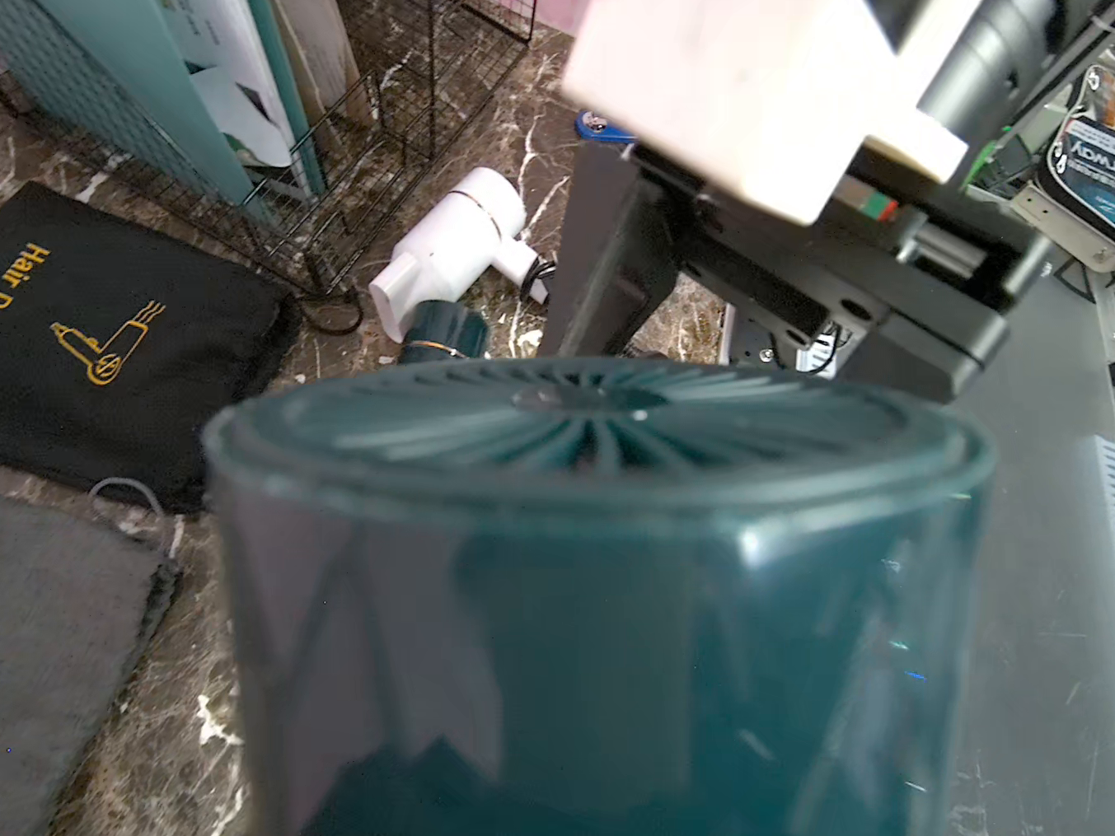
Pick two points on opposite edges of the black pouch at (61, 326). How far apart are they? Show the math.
Real size ≈ 20.2 cm
Opposite edges: (19, 468), (97, 210)
Size in pixels = √((97 - 19)² + (468 - 210)²) = 270 px
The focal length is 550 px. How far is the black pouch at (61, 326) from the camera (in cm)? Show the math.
Depth = focal length × real size / size in pixels = 550 × 20.2 / 270 = 41.1 cm
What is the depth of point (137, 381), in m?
0.42
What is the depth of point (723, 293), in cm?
18.0
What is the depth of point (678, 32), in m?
0.06
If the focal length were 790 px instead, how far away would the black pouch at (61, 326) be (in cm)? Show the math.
Depth = focal length × real size / size in pixels = 790 × 20.2 / 270 = 59.1 cm
